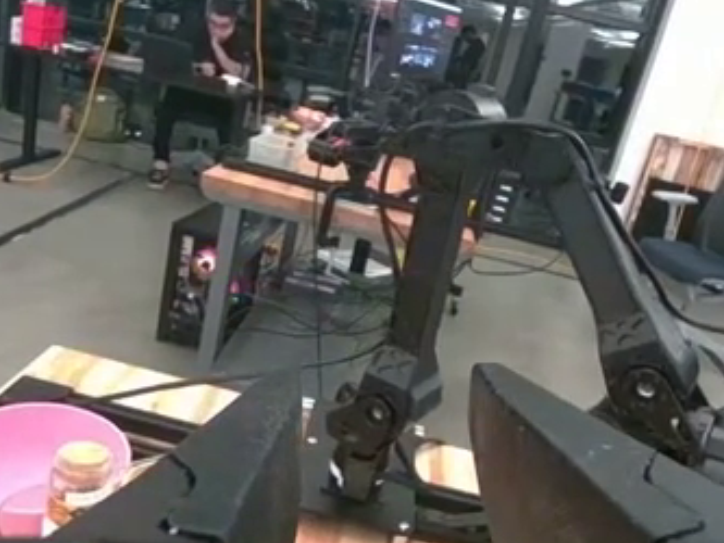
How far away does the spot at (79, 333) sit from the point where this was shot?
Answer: 9ft
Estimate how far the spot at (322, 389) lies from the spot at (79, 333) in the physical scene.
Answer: 3ft
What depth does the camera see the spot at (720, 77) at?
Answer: 14ft
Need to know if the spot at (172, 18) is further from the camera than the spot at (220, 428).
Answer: yes
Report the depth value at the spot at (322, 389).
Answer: 7ft
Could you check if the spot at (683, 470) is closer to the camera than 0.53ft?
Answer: yes
